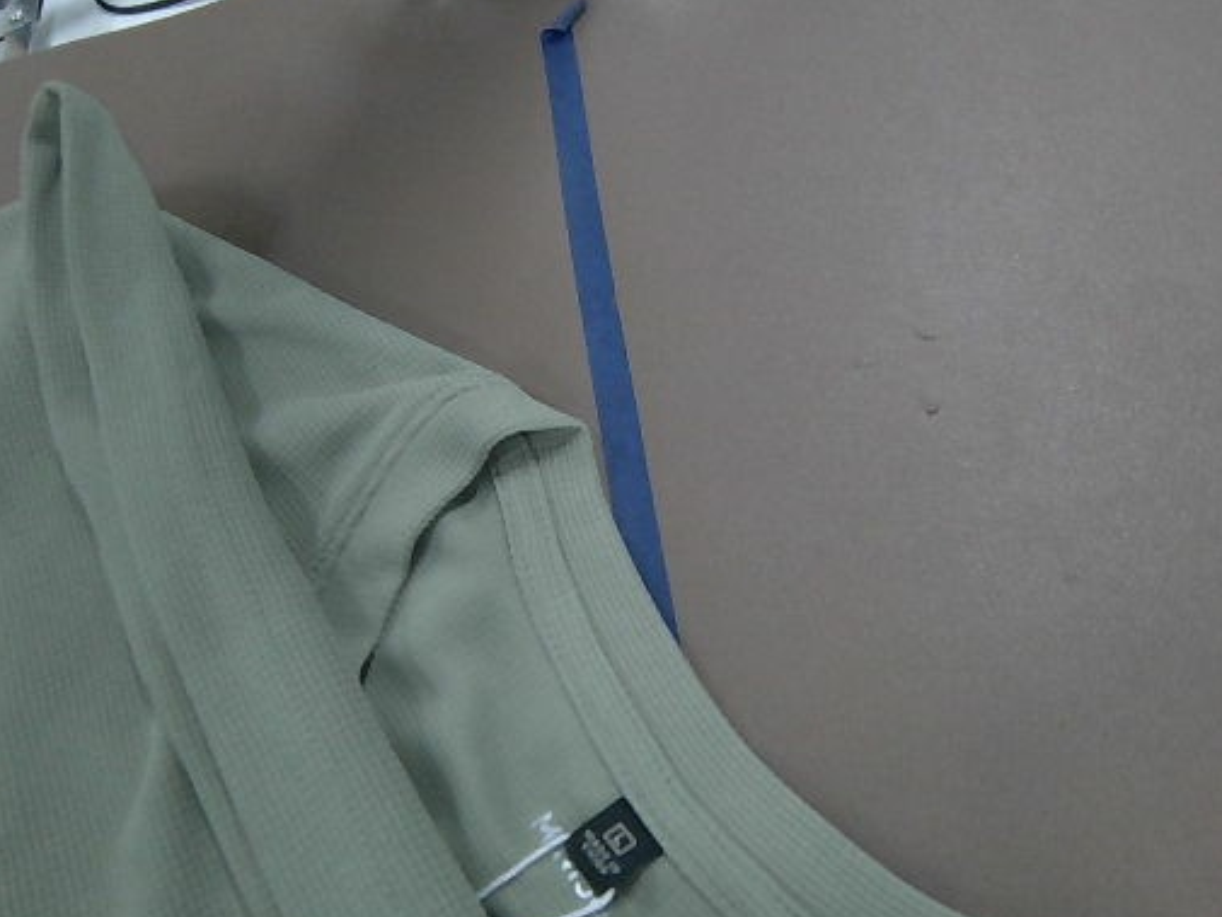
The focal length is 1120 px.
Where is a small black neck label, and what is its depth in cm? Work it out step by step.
Position in the image: (608, 845)
Opposite edges: (579, 873), (643, 825)
Span in the image = sqrt((643 - 579)^2 + (873 - 825)^2) = 80 px
Real span ≈ 1.6 cm
Distance = focal length * real span / span in the image = 1120 * 1.6 / 80 = 22.4 cm
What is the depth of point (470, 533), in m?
0.27
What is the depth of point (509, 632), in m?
0.26
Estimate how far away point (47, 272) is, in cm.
32.6
